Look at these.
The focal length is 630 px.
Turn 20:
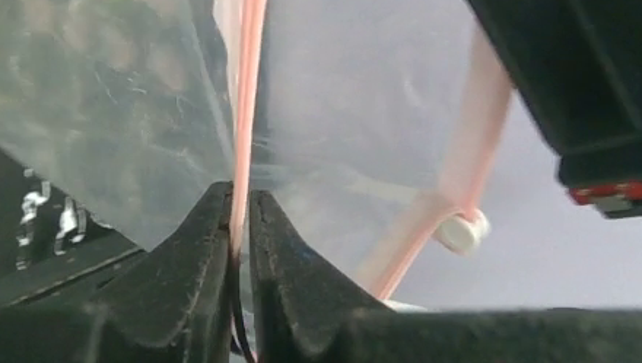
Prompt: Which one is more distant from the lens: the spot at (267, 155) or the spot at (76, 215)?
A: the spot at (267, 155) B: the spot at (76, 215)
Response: A

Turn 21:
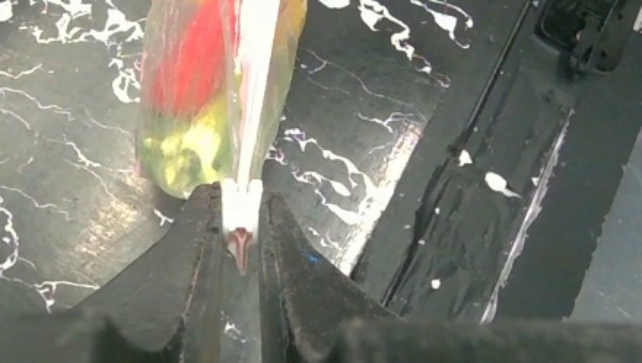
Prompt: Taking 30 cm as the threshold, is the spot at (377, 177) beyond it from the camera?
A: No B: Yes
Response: B

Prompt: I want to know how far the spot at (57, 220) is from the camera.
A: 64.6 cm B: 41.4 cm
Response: B

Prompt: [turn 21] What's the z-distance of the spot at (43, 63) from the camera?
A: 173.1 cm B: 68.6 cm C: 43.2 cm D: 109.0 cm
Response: C

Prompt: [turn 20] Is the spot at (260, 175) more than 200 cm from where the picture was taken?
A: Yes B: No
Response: B

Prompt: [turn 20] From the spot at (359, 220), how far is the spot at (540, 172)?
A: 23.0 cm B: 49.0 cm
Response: A

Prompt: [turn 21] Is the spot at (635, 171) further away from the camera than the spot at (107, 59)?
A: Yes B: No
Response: A

